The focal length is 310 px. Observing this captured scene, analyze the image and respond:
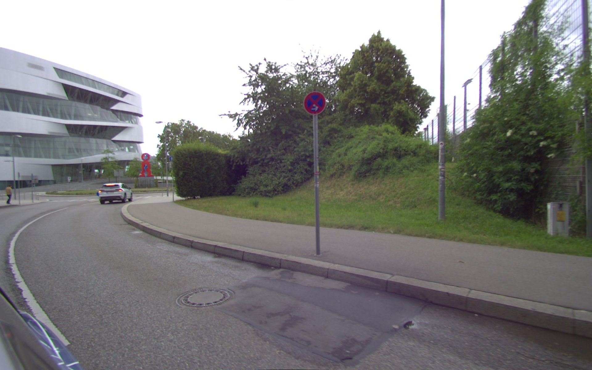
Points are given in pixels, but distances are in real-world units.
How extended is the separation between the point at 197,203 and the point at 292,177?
711cm

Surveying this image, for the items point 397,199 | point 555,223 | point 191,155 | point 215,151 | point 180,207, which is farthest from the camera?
point 215,151

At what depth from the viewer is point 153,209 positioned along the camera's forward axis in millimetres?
17506

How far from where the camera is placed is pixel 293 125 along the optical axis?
25.2m

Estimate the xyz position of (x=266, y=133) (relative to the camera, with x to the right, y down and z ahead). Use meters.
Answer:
(-2.05, -4.01, 25.11)

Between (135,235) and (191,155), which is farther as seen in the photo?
(191,155)

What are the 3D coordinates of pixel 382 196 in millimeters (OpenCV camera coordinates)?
(4081, 537, 13771)

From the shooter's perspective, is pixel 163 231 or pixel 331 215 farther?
pixel 331 215

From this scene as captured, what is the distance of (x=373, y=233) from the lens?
24.4 ft

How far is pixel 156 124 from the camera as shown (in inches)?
1363

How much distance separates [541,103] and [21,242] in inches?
590

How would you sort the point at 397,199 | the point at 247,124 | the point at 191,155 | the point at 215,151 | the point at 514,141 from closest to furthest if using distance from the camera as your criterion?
the point at 514,141, the point at 397,199, the point at 191,155, the point at 215,151, the point at 247,124

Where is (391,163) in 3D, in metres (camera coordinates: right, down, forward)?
(5.08, -1.01, 15.69)

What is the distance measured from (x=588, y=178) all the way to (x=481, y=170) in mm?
3001

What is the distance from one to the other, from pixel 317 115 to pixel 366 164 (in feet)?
39.4

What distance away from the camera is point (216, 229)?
9.09 meters

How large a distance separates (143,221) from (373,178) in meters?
11.1

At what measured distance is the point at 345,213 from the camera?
12280 mm

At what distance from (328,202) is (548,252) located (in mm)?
11178

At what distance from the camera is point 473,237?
6540mm

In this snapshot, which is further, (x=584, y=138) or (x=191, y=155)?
(x=191, y=155)

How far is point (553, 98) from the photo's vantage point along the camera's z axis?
7.73 meters

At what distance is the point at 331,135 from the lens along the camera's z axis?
2517 cm
